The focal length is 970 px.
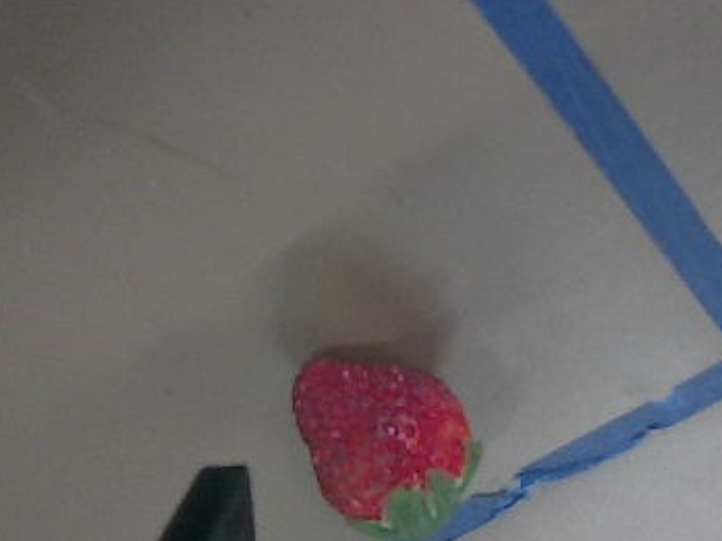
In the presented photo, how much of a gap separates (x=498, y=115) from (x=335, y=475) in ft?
0.239

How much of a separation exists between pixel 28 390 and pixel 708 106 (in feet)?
0.472

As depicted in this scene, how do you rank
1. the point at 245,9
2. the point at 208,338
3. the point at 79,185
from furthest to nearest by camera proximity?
the point at 208,338, the point at 79,185, the point at 245,9

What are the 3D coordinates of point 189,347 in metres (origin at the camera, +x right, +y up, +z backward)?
(-0.034, -0.015, -0.198)

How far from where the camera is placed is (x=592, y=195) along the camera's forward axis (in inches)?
6.84

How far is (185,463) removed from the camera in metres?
0.217

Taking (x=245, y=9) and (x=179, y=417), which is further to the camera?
(x=179, y=417)

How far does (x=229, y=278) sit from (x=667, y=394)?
0.095 meters

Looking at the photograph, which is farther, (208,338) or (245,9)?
(208,338)

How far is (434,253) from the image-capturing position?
183 millimetres

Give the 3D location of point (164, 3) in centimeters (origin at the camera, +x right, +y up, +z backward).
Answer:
(-3.0, 4.2, -15.6)

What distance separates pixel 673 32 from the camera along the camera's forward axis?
15.5 cm

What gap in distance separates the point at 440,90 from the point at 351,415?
6.2 cm

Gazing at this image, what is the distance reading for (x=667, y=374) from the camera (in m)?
0.199

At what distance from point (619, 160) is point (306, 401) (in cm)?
7.6

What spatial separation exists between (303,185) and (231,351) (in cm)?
4.2

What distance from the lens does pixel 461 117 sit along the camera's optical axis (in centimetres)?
16.6

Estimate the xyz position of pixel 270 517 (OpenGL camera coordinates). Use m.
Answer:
(-0.020, -0.057, -0.227)

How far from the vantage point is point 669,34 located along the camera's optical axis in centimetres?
15.5

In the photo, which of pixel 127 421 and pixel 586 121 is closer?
pixel 586 121

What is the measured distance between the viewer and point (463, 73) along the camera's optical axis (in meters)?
0.161

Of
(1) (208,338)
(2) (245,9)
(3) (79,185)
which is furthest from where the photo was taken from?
(1) (208,338)

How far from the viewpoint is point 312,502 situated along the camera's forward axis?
224 mm
